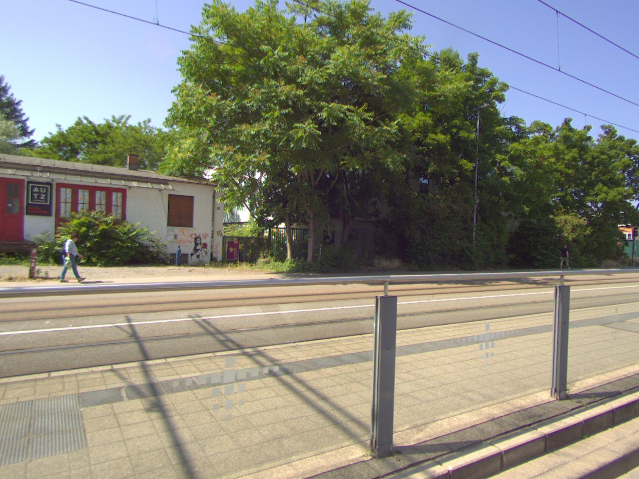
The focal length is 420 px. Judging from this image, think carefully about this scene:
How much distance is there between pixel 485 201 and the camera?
26.0m

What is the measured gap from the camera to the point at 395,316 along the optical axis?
7.88 meters

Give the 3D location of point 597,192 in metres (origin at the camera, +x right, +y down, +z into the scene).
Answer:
(19.78, -3.21, 31.16)

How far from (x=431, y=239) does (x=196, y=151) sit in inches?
540

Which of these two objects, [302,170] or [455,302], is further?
[302,170]

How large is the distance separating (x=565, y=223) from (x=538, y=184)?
226 inches

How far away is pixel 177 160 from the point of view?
21871mm

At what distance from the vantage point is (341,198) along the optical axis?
20.5 meters

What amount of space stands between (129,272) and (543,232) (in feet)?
95.9

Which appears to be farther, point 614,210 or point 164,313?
point 614,210

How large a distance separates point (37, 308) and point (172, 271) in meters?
8.77

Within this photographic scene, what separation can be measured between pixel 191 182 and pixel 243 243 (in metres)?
4.39

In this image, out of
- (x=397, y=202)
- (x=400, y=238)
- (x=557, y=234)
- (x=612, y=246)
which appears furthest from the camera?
(x=612, y=246)

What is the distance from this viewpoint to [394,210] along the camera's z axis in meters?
21.9

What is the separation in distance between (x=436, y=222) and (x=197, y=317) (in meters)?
18.5

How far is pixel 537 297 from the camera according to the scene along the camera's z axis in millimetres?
11185

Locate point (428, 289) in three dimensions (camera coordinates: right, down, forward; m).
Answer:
(3.17, 1.41, 12.36)

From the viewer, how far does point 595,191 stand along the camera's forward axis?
102 ft

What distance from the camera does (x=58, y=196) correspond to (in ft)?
60.5

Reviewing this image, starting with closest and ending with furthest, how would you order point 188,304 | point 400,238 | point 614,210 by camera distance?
point 188,304
point 400,238
point 614,210

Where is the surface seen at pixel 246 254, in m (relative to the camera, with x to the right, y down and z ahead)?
(-4.84, 0.95, 27.16)

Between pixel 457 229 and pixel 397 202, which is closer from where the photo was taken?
pixel 397 202

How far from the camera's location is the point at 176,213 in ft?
71.0
